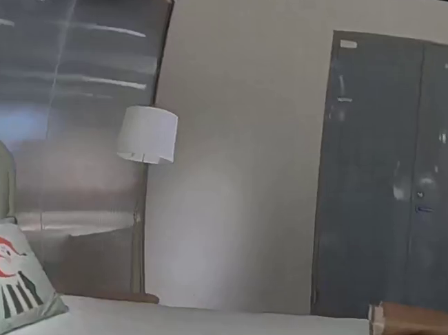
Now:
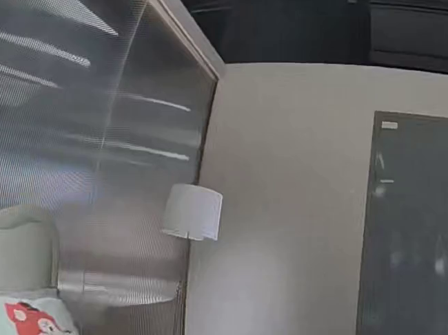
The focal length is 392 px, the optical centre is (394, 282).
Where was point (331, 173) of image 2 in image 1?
[287, 93]
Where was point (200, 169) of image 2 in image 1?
[156, 96]
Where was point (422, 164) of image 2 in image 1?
[381, 84]
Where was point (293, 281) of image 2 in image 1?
[250, 201]
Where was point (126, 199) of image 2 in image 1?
[81, 127]
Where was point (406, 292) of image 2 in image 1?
[362, 211]
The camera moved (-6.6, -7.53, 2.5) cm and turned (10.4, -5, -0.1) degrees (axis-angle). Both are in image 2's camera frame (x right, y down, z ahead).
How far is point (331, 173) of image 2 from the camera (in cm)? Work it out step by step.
In image 1: (287, 93)
Lens distortion: too large to triangulate
Depth by eye ≈ 292.9 cm
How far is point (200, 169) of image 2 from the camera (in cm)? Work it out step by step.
In image 1: (156, 96)
Lens distortion: too large to triangulate
Depth by eye ≈ 287.8 cm
